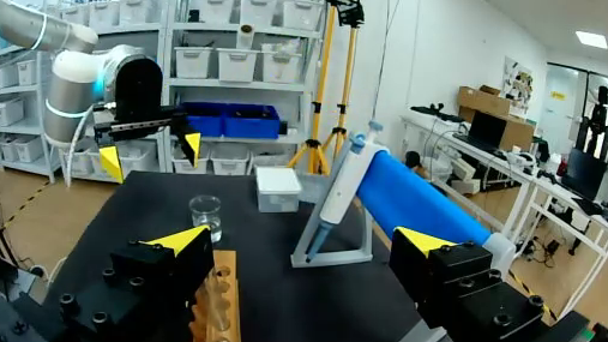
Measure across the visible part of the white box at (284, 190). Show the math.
Real size: about 10.8 cm
Edges: (257, 190), (301, 190)
Size in pixels = 301 - 257 = 44 px
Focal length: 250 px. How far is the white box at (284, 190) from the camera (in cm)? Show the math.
Depth = focal length * real size / size in pixels = 250 * 10.8 / 44 = 61.4 cm
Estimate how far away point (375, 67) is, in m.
2.507
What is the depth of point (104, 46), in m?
1.695
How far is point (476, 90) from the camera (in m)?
2.553
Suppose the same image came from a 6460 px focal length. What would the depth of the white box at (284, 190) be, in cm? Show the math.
Depth = focal length * real size / size in pixels = 6460 * 10.8 / 44 = 1585.6 cm
